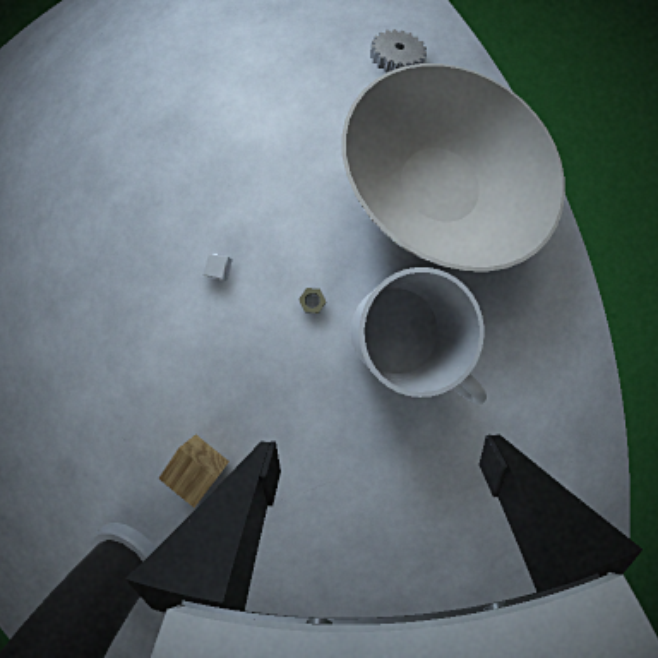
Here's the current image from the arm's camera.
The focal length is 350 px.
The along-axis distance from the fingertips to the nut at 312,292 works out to 17.6 cm.
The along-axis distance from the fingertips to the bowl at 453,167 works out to 22.9 cm.
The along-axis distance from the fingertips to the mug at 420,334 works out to 17.5 cm.
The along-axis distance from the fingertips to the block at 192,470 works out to 9.6 cm.
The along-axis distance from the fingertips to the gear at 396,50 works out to 25.8 cm.
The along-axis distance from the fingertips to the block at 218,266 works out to 17.7 cm.
